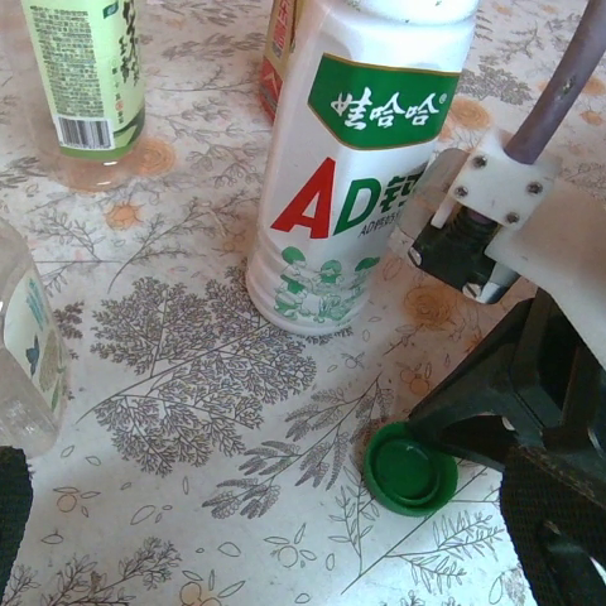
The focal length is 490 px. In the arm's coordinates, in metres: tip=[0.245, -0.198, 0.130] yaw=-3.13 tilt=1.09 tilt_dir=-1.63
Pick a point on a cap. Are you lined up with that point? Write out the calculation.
Cap: at (410, 479)
Where the gripper would land if lowered vertically: (224, 565)
Offset right in the image: about 0.080 m
Offset up in the image: about 0.035 m
Image right, in the arm's axes = (cos(yaw), sin(yaw)) = (cos(-3.13), sin(-3.13)) = (-1.000, -0.012)
Image up, in the arm's axes = (-sin(yaw), cos(yaw)) = (0.012, -1.000)
Move = offset right * image right + offset up * image up = 0.080 * (-1.000, -0.012) + 0.035 * (0.012, -1.000) = (-0.080, -0.036) m
Target = tip + move = (0.245, -0.198) + (-0.080, -0.036) = (0.165, -0.234) m
Distance to move = sqrt((-0.080)^2 + (-0.036)^2) = 0.088 m
Lined up (within 0.02 m)? 0.088 >= 0.02, so no
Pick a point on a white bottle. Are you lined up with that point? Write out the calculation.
White bottle: at (376, 63)
Where the gripper would land if lowered vertically: (224, 565)
Offset right in the image: about 0.029 m
Offset up in the image: about 0.108 m
Image right, in the arm's axes = (cos(yaw), sin(yaw)) = (cos(-3.13), sin(-3.13)) = (-1.000, -0.012)
Image up, in the arm's axes = (-sin(yaw), cos(yaw)) = (0.012, -1.000)
Move = offset right * image right + offset up * image up = 0.029 * (-1.000, -0.012) + 0.108 * (0.012, -1.000) = (-0.028, -0.108) m
Target = tip + move = (0.245, -0.198) + (-0.028, -0.108) = (0.217, -0.306) m
Distance to move = sqrt((-0.028)^2 + (-0.108)^2) = 0.112 m
Lined up (within 0.02 m)? 0.112 >= 0.02, so no
